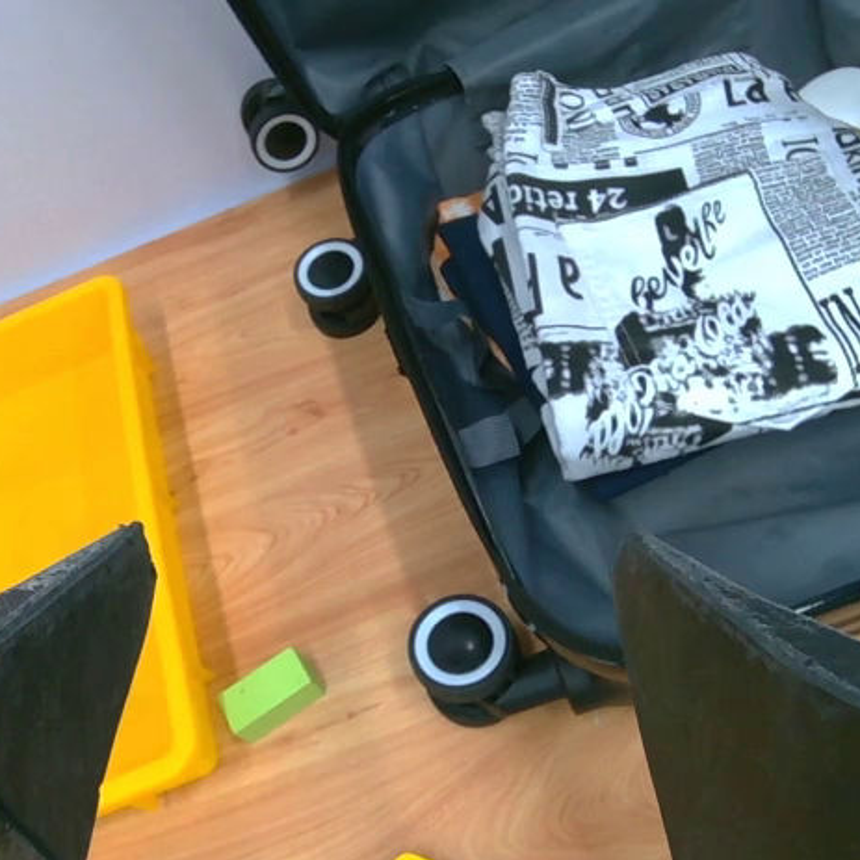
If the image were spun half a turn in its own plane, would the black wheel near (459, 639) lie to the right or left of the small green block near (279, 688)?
left
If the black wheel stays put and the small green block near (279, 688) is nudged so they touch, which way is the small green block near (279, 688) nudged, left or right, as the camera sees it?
right
